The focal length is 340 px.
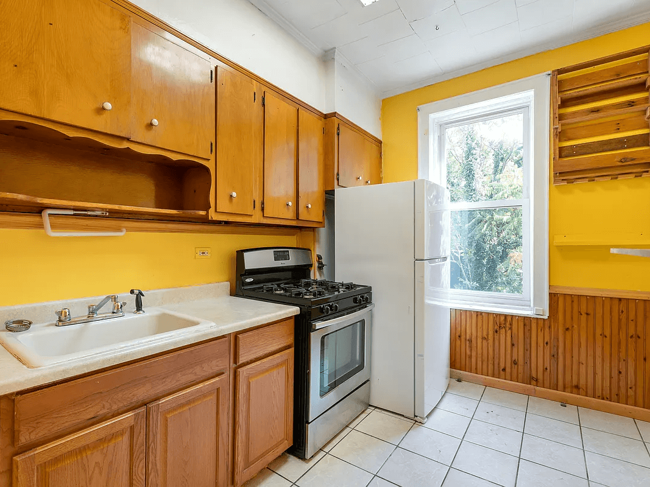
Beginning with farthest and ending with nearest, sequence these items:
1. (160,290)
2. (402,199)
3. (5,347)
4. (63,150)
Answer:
(402,199), (160,290), (63,150), (5,347)

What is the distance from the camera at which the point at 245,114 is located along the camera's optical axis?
6.75 ft

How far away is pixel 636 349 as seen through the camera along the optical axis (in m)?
2.43

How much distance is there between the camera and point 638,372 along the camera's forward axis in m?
2.42

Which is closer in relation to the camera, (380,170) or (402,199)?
(402,199)

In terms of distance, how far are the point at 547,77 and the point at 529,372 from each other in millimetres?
2359

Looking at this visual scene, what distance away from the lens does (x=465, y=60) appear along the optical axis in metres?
2.92

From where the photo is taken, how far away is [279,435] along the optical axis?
5.98 ft

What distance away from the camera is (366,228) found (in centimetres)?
258

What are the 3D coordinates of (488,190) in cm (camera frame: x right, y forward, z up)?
(145, 304, 48)

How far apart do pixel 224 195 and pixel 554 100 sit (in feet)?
8.55

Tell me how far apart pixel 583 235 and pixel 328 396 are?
2.23 m

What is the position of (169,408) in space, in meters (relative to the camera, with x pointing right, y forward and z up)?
(-0.62, 1.30, -0.65)

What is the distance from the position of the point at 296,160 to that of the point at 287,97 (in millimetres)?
449

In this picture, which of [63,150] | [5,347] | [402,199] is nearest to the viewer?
[5,347]

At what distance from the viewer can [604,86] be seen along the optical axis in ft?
8.12

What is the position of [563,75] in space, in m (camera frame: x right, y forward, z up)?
(1.85, 2.66, 1.31)

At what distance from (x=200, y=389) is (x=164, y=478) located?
0.33 metres

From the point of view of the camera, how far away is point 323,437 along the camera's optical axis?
202cm

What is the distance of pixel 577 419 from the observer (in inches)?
93.9

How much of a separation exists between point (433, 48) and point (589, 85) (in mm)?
1184

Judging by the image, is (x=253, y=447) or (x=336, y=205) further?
(x=336, y=205)

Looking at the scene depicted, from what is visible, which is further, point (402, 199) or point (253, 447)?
point (402, 199)
